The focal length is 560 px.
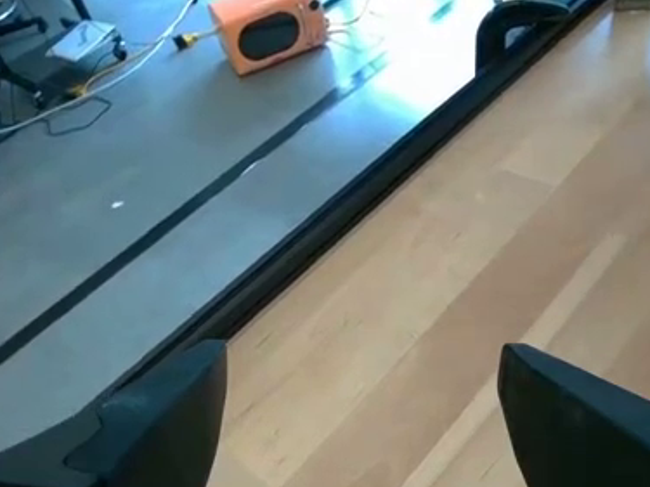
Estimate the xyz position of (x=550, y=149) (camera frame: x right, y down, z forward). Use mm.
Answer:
(171, -71, 435)

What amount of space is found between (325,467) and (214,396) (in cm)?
21.7

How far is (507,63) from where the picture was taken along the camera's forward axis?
20.21 inches

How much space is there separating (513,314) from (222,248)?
1446 millimetres

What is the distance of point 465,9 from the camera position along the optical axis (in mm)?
2589

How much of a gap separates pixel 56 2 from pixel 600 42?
357.5cm

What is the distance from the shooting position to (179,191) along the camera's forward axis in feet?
6.57

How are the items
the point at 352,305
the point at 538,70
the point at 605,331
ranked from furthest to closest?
the point at 538,70 → the point at 352,305 → the point at 605,331

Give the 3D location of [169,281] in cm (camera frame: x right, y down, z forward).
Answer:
(-46.6, 11.4, 166.0)

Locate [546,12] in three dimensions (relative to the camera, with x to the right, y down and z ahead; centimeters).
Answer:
(20.6, -21.5, 53.6)

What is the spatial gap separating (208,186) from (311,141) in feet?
1.33

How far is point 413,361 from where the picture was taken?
32.6cm

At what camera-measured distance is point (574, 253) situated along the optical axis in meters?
0.36

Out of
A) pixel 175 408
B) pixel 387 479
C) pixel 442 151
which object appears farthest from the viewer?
pixel 442 151

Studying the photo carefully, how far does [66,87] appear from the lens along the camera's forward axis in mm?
2735

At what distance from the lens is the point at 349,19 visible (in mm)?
2766

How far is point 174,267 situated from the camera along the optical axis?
5.590 ft

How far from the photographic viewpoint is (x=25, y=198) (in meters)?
2.19

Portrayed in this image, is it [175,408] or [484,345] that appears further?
[484,345]

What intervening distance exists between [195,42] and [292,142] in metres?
1.20

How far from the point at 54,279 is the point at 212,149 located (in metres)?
0.74

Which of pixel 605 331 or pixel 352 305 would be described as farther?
pixel 352 305

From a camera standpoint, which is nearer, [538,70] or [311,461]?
[311,461]
